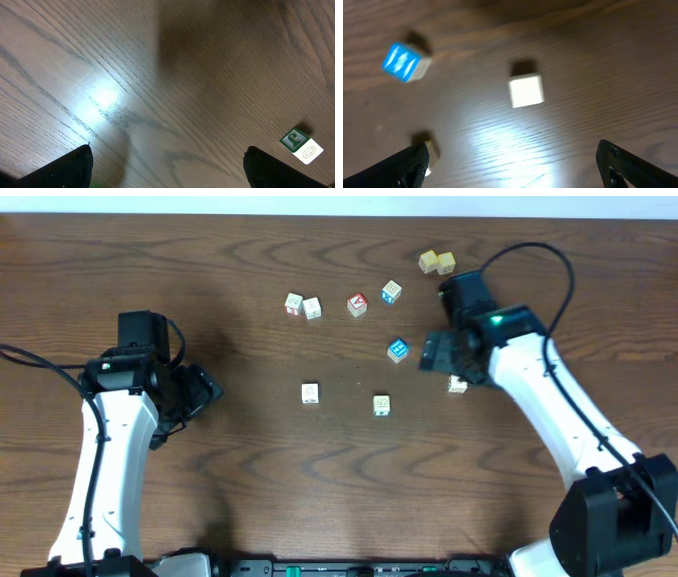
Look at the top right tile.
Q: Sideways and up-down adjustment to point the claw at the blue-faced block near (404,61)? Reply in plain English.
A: The in-plane displacement between the gripper axis and the blue-faced block near (404,61) amounts to 10.7 centimetres to the left and 2.9 centimetres up.
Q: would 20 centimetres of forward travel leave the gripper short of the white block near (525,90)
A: no
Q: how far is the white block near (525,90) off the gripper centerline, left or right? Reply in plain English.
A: The lateral move that lines the hand up with the white block near (525,90) is 1.7 centimetres to the right.
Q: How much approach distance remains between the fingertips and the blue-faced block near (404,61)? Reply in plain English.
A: To be level with the blue-faced block near (404,61), the gripper must still advance 9.8 centimetres.
